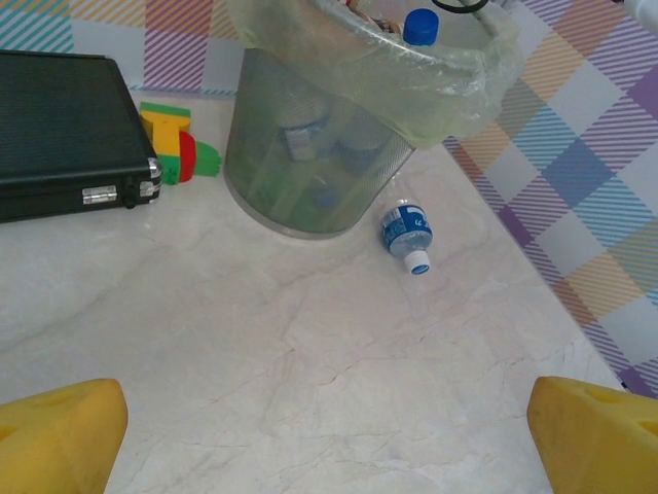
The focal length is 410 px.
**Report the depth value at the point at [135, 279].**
41.8 cm

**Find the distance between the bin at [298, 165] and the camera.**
43.4 cm

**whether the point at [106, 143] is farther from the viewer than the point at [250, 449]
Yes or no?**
yes

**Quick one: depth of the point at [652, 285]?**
62.4 cm

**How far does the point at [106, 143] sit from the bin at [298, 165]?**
20.5 cm

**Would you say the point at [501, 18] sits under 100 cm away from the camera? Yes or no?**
yes

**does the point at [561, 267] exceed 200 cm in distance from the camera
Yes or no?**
no

